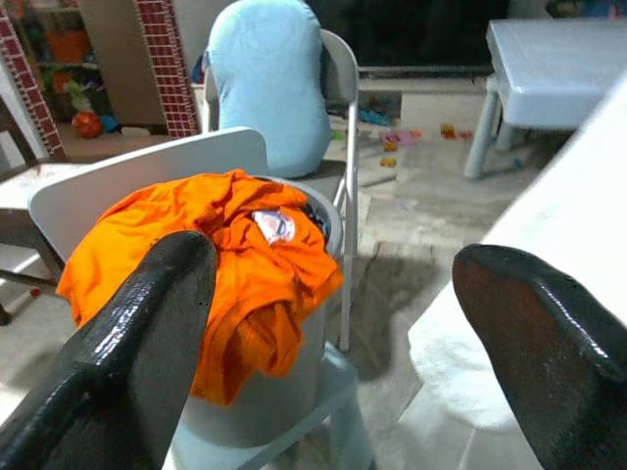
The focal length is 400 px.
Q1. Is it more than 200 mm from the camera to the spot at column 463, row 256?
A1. No

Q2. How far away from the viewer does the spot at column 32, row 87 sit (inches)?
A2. About 51.4 in

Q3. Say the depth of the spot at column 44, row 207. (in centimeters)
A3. About 54.8 cm

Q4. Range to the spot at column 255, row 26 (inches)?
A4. About 39.1 in

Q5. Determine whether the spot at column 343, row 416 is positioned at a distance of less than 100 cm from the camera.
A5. Yes

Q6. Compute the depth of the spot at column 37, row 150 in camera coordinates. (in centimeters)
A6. About 133.3 cm

